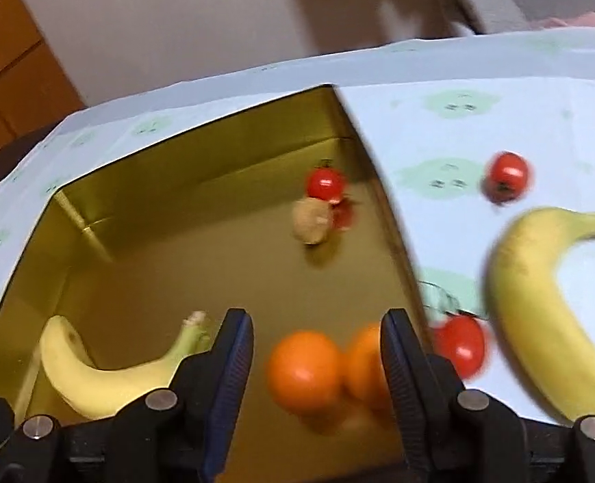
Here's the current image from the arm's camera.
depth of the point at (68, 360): 224 millimetres
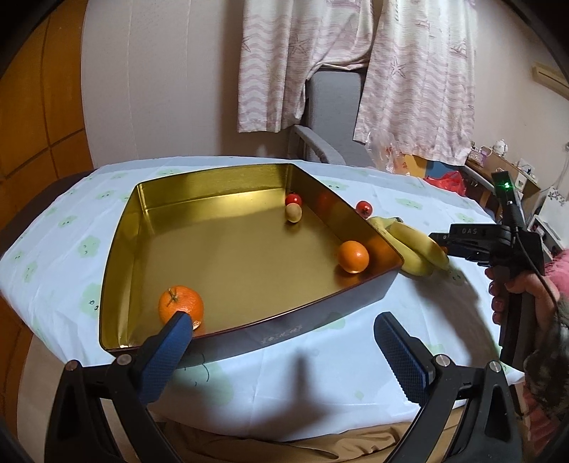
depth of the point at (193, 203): 340 millimetres
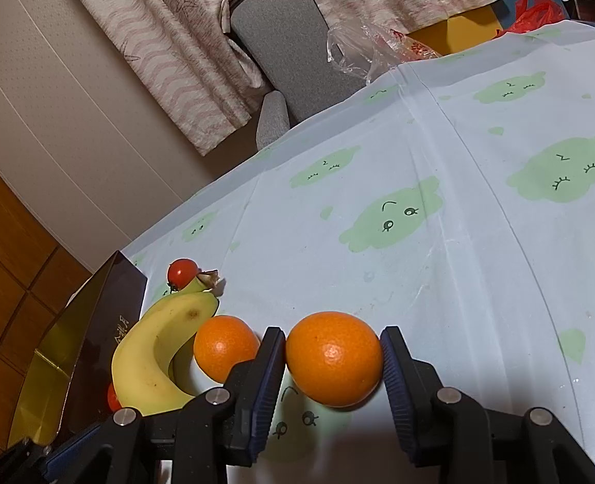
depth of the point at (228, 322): 153 millimetres
